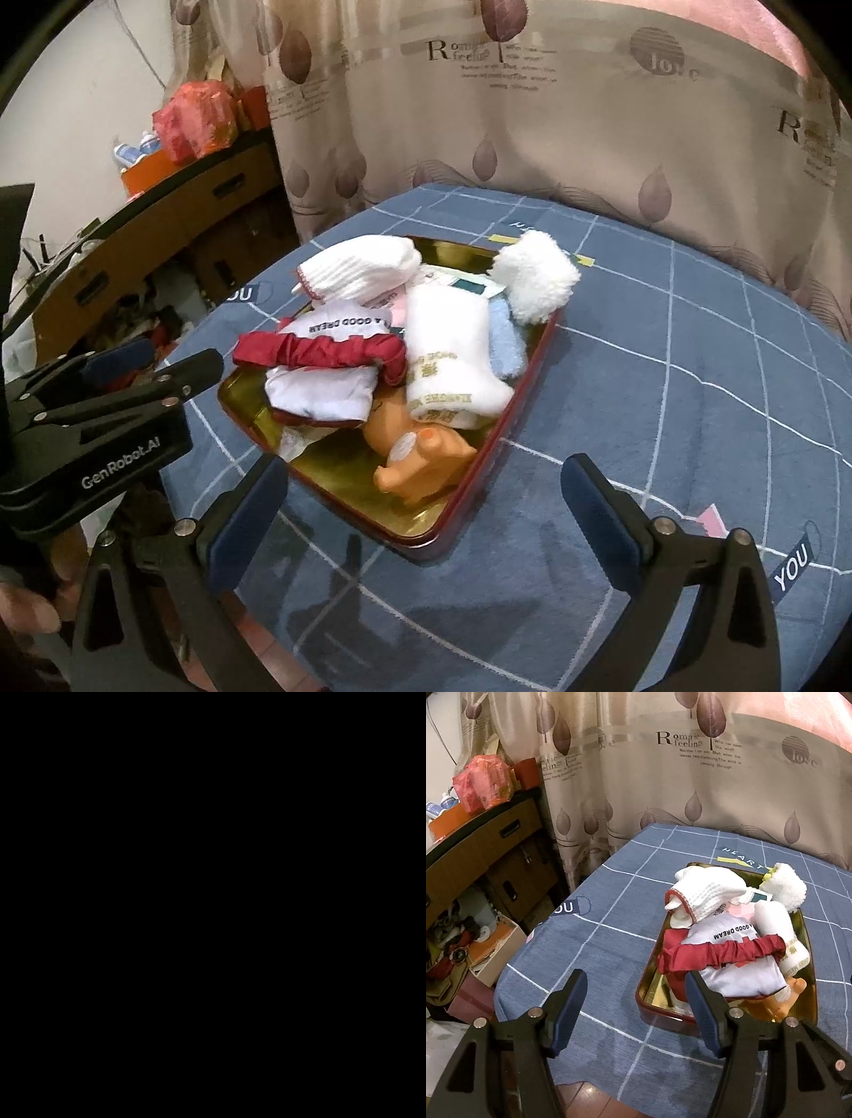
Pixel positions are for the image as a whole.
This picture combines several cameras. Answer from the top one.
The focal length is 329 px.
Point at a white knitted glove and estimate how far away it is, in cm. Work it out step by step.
Position in the image: (357, 270)
Edge pixels: (301, 291), (417, 250)
Apparent span = sqrt((417 - 301)**2 + (291 - 250)**2) = 123 px
Real span ~ 8.4 cm
Depth = focal length * real span / apparent span = 329 * 8.4 / 123 = 22.5 cm
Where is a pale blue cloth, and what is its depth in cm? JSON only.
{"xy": [507, 347], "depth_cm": 20.3}
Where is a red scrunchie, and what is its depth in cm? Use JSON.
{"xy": [319, 352], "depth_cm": 16.7}
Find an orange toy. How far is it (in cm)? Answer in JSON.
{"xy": [422, 459], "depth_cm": 14.7}
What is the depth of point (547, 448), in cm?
18.9
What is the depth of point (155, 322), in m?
0.73
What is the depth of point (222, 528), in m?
0.06
